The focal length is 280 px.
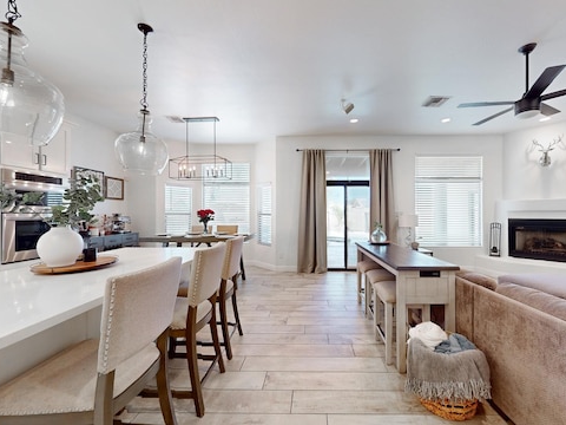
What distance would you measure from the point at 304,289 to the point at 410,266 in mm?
2592

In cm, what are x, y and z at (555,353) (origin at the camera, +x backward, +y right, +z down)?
(-116, 124, 64)

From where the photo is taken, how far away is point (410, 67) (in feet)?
9.51

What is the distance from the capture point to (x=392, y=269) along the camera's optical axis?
2135mm

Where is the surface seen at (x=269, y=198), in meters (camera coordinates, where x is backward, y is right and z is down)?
(-6.15, -0.26, -0.30)

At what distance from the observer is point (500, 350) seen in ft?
4.99

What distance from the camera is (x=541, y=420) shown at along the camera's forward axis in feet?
4.07

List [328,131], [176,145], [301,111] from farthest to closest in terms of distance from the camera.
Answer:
1. [176,145]
2. [328,131]
3. [301,111]

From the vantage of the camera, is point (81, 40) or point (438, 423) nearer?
point (438, 423)

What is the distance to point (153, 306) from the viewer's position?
1179 millimetres

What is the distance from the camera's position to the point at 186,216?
6521 mm

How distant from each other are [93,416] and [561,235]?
6628mm

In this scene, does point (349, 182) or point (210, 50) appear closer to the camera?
point (210, 50)

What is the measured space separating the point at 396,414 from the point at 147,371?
4.80 ft

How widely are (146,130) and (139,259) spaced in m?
1.33

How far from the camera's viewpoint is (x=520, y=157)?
193 inches

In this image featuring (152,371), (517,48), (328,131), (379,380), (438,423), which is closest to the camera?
(152,371)

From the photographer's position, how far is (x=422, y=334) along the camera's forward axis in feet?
5.88

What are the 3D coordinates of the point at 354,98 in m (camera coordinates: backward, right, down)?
(-3.74, 0.99, -1.56)

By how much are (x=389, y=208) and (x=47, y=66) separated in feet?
17.3

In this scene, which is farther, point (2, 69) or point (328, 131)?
point (328, 131)

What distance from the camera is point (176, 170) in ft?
21.0

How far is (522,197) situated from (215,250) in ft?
19.3
